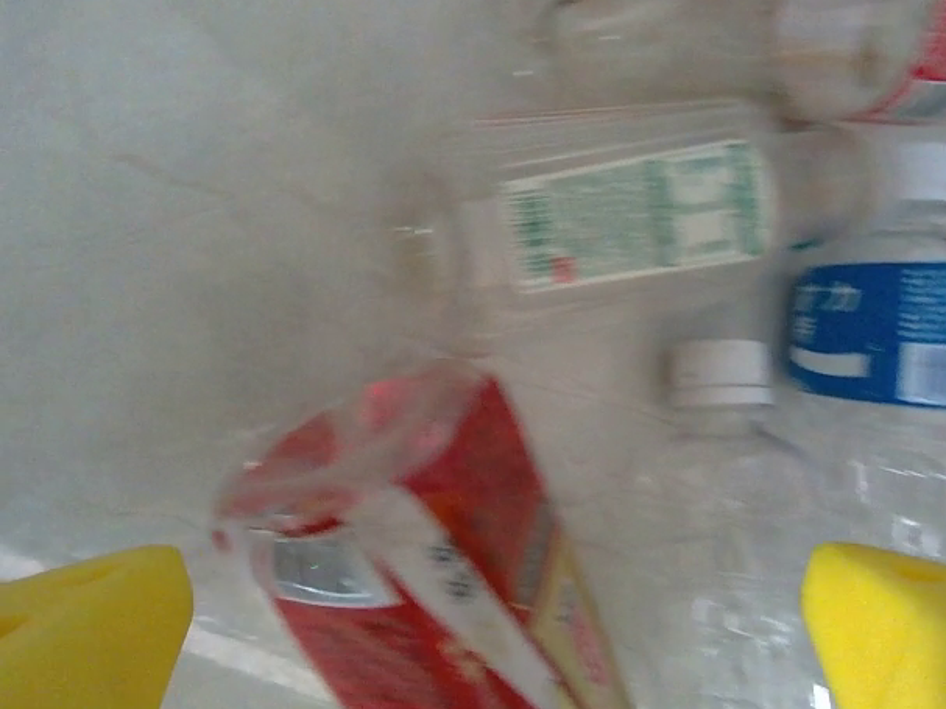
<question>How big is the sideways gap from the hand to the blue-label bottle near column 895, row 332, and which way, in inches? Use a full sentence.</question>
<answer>With respect to the gripper tips, the lateral displacement of the blue-label bottle near column 895, row 332 is 5.1 inches to the right.</answer>
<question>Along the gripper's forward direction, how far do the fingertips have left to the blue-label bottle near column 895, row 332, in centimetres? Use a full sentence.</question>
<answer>Looking down the gripper's axis, the fingertips are behind the blue-label bottle near column 895, row 332 by 10.8 centimetres.</answer>
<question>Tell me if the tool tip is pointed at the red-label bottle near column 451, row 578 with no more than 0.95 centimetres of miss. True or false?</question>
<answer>false</answer>
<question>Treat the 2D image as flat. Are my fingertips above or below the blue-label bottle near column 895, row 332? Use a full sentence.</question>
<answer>The fingertips appear below the blue-label bottle near column 895, row 332 in the 2D image.</answer>
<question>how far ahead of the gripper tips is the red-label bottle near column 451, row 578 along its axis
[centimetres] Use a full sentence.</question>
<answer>Along the gripper's pointing direction, the red-label bottle near column 451, row 578 lies ahead of the fingertips by 1.8 centimetres.</answer>
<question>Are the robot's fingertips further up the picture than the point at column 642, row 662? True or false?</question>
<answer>True.</answer>
